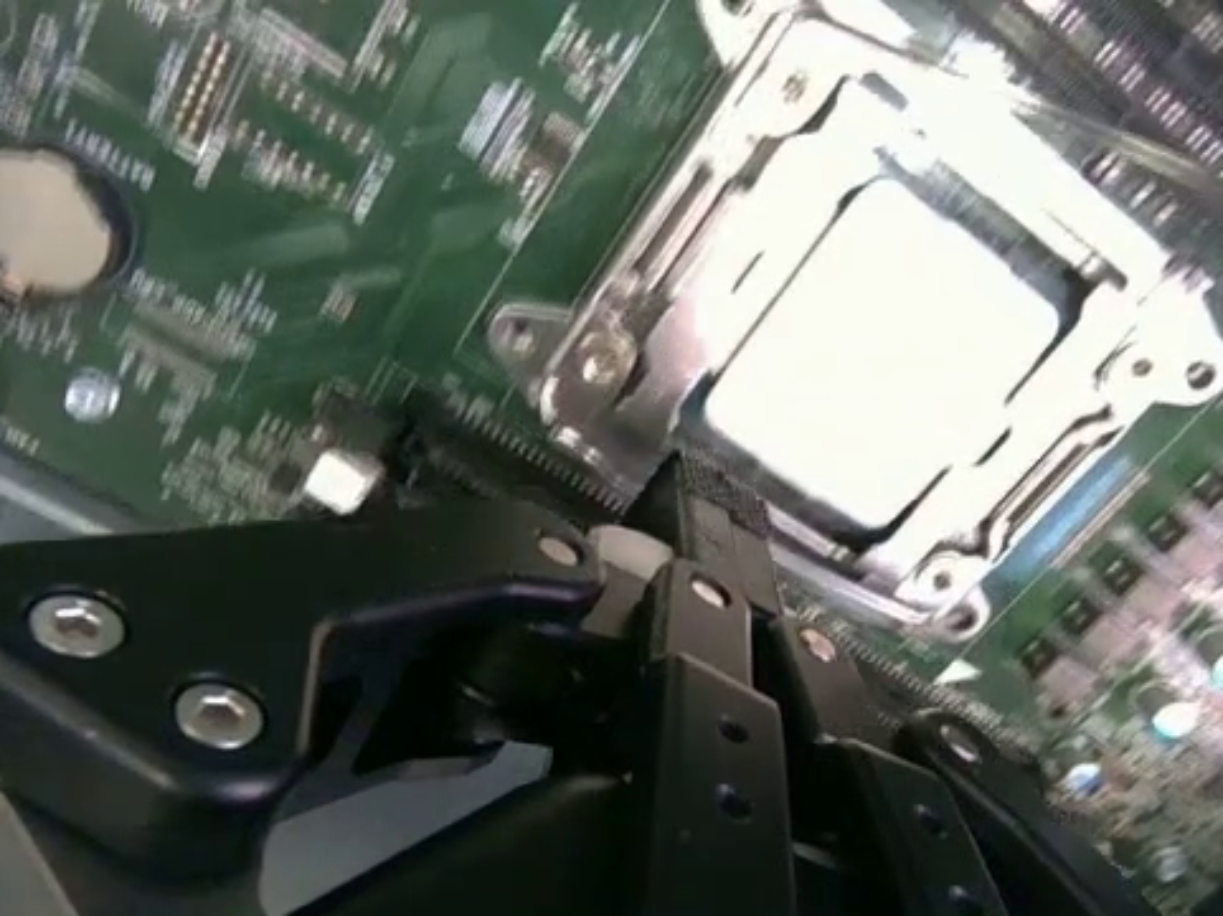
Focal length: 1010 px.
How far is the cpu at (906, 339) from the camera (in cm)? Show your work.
Real size ≈ 4.6 cm
Opposite edges: (795, 487), (980, 242)
Size in pixels = √((980 - 795)² + (487 - 242)²) = 307 px
Depth = focal length · real size / size in pixels = 1010 · 4.6 / 307 = 15.1 cm
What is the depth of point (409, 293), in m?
0.155
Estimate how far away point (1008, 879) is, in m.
0.107
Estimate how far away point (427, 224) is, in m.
0.150
